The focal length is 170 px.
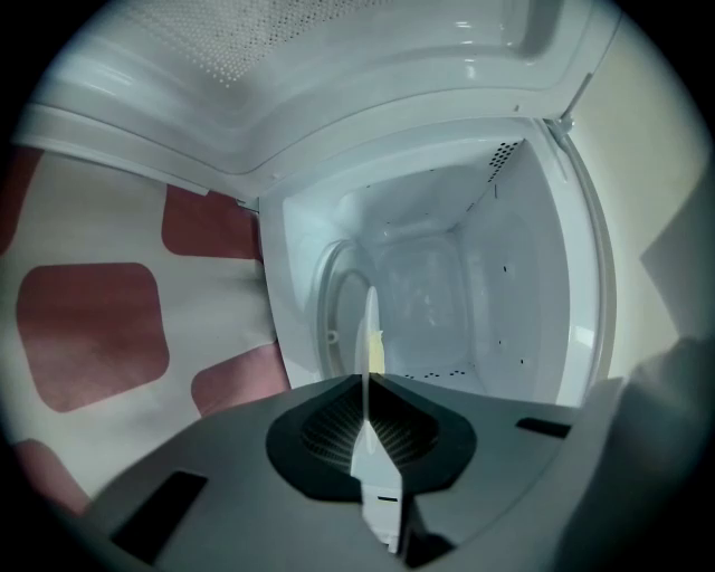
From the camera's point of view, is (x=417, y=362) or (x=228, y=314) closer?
(x=228, y=314)

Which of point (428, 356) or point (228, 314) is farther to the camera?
point (428, 356)

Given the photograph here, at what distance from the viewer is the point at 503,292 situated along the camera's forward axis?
182 mm

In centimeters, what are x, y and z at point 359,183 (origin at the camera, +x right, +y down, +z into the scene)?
(0.0, -8.0, 11.3)

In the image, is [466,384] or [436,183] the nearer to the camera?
[436,183]

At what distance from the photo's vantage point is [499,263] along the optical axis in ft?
0.583

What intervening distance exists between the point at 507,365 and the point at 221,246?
0.336 metres

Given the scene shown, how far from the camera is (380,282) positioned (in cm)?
34.5

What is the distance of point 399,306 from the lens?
0.344 meters

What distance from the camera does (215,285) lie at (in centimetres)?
9.9

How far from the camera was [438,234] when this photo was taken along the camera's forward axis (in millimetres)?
298

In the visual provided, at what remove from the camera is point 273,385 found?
0.424 feet

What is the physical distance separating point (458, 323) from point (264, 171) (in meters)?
0.368

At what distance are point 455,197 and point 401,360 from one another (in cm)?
31.4

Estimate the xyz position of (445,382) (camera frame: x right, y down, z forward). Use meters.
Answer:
(0.158, 0.169, 0.271)

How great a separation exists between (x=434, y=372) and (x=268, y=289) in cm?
33.3

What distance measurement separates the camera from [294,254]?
121mm
